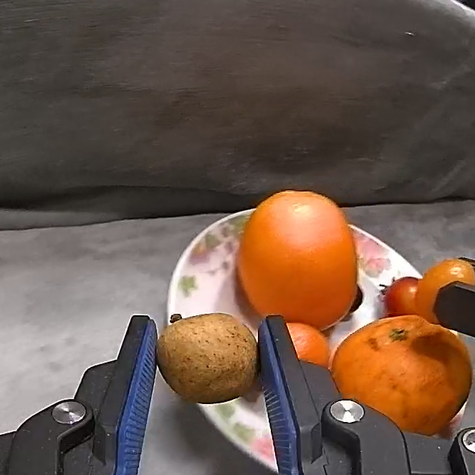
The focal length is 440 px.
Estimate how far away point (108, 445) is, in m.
0.072
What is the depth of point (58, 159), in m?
0.232
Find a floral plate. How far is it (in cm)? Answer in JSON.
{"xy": [202, 287], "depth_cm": 22.6}
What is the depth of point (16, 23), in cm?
17.0
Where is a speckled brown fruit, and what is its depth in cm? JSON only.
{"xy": [206, 354], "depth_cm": 11.0}
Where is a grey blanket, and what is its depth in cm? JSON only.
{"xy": [99, 38], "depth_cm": 18.9}
